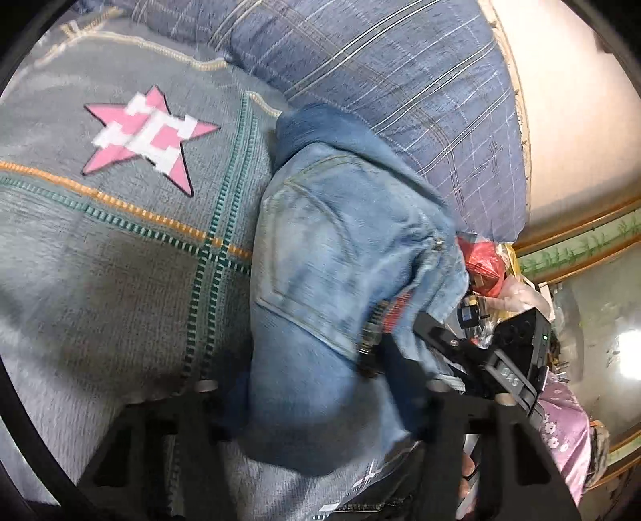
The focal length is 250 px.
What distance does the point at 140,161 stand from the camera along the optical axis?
9.7cm

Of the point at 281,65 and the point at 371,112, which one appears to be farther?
the point at 371,112

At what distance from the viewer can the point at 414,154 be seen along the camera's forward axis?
431 mm

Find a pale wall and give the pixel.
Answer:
[573,100]

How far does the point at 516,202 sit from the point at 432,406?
41.32 inches

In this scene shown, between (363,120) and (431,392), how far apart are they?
41.6 centimetres

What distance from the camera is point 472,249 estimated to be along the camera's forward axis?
65.1 cm

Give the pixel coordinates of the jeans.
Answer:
(321, 257)

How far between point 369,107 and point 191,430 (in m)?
0.444

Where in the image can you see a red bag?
(485, 261)

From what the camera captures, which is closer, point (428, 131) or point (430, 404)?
point (430, 404)

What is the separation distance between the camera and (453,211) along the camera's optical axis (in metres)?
0.628

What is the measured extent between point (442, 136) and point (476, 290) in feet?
1.571

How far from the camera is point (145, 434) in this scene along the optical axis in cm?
4.5

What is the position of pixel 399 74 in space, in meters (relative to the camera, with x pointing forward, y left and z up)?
(0.286, -0.130, 0.324)

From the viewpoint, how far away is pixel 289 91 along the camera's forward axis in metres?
0.293

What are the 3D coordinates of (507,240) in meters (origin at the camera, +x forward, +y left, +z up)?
(0.967, -0.952, 0.170)

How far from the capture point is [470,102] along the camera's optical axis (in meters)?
0.345

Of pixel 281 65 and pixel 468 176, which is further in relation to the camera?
pixel 468 176

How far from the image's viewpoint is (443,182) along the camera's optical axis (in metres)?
0.518

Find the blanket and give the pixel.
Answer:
[100,249]
